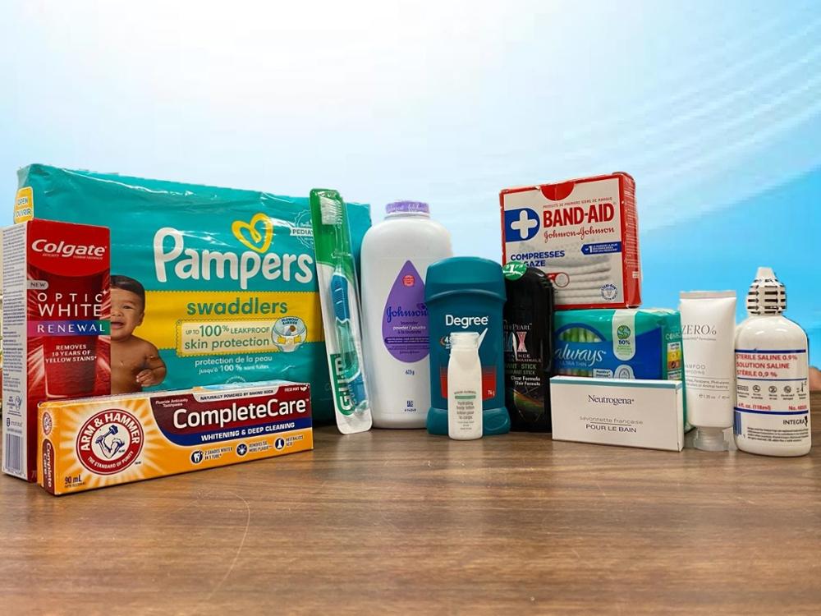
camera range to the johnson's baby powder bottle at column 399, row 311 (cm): 84.3
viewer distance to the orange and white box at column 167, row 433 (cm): 66.2
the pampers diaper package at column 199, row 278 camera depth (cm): 79.6
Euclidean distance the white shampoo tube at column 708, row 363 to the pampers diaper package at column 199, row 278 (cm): 42.3
